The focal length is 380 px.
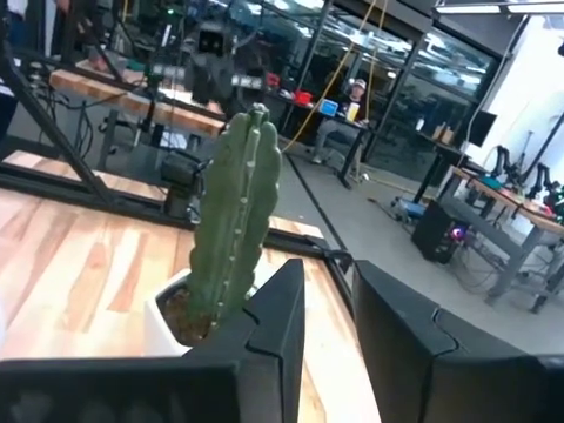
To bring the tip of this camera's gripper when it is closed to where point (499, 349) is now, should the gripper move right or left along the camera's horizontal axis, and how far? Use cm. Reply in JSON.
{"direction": "right", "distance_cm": 1.9}

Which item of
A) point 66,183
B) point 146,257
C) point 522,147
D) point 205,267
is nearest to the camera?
point 205,267

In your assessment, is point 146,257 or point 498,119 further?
point 498,119

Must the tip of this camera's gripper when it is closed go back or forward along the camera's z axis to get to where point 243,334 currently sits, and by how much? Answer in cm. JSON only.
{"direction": "back", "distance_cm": 4.3}

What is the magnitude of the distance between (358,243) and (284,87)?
2.222m

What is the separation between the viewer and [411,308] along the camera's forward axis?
0.075 meters

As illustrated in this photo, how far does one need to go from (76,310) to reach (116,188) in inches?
15.11

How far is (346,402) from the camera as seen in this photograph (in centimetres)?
55.4

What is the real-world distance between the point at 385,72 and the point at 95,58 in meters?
3.780

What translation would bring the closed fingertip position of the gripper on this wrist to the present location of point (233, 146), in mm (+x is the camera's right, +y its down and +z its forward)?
(-56, -73, 213)

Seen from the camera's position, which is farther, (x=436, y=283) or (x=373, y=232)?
(x=373, y=232)

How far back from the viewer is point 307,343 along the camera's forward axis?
638mm

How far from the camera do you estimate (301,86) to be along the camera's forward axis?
470.2 cm

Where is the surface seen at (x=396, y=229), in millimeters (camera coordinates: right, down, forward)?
(1195, 189, 3954)

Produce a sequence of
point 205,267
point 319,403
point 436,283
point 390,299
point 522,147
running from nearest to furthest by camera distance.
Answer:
point 390,299
point 205,267
point 319,403
point 436,283
point 522,147

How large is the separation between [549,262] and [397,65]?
2853mm

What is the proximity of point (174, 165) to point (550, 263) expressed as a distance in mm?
3852

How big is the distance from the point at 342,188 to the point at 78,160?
395.7 cm

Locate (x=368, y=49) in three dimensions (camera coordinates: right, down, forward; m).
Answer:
(1.062, -1.981, 4.661)

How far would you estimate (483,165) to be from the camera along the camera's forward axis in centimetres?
402.3

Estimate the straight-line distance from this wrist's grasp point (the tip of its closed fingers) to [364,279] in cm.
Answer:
1.3

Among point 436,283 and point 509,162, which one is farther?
point 509,162

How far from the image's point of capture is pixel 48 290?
551 mm

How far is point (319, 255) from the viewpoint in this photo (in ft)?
3.036

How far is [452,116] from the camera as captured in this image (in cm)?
472.6

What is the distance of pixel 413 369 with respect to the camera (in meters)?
0.068

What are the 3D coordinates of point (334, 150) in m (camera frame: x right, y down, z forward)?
(0.668, -0.767, 4.866)
